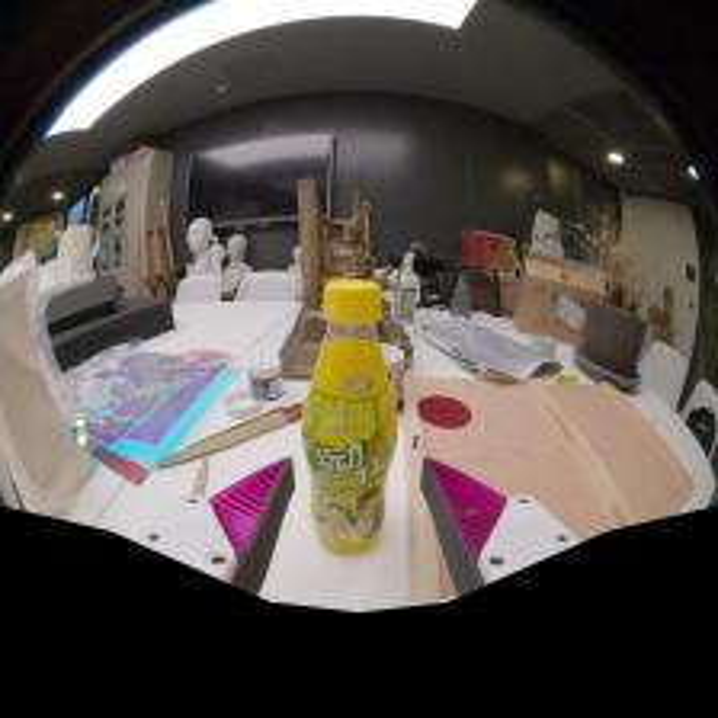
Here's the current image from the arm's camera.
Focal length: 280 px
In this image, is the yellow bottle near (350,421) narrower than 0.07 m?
yes
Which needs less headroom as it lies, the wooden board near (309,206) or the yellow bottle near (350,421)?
the yellow bottle
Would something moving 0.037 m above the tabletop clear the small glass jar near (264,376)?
no
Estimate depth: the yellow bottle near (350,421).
approx. 0.150 m
